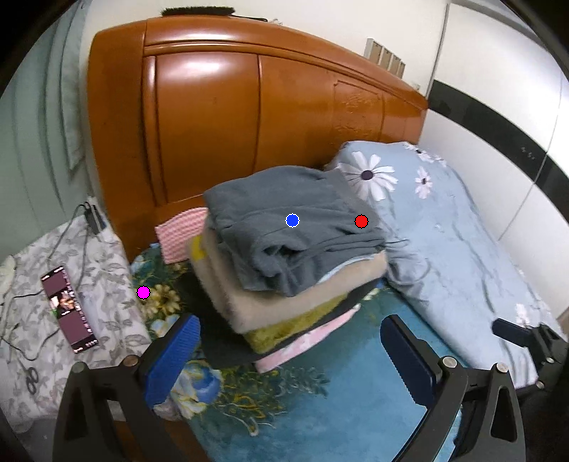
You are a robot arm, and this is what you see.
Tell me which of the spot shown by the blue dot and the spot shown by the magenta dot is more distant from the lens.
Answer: The spot shown by the magenta dot
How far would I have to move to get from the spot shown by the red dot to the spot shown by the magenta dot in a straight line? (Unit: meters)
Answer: 0.473 metres
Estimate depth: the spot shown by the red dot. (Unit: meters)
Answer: 0.312 metres
